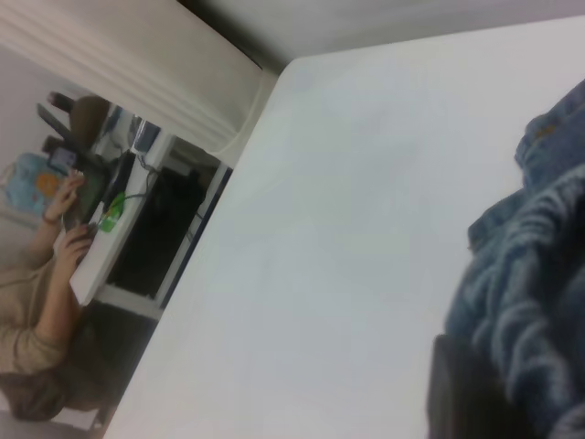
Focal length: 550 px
Checking: how far is the surface at (x=430, y=20) from my camera right now?
Answer:
530 mm
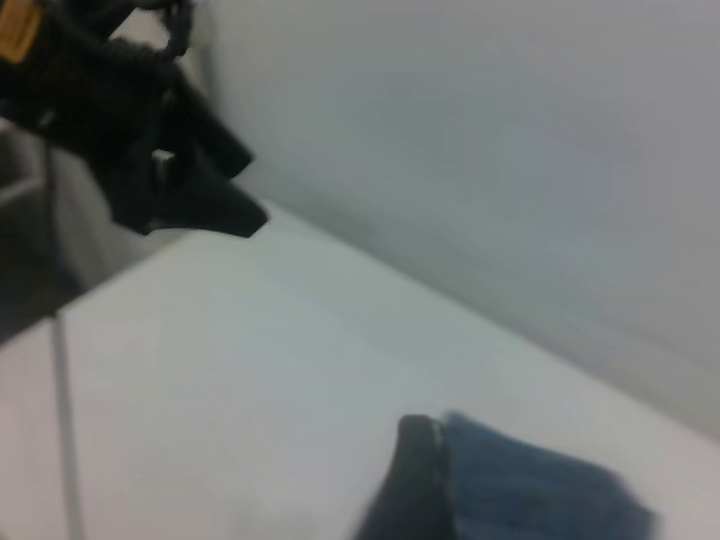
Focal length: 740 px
Checking: how far is the surface at (x=716, y=235) from my camera right now?
Answer:
772 mm
